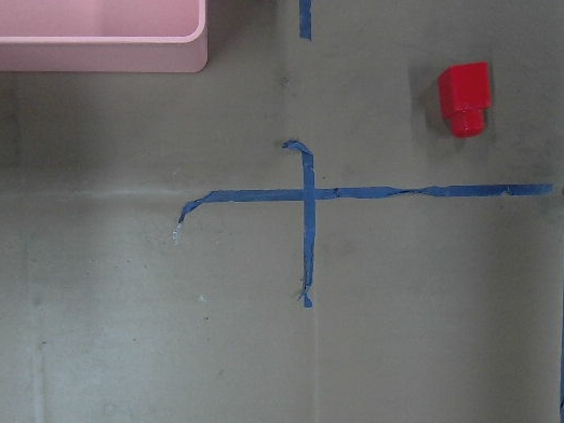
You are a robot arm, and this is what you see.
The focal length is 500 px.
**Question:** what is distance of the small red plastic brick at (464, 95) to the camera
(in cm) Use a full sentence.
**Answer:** Measured from the camera, the small red plastic brick at (464, 95) is 41.3cm away.

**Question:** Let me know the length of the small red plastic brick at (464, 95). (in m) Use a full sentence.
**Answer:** The actual length of the small red plastic brick at (464, 95) is close to 0.059m.

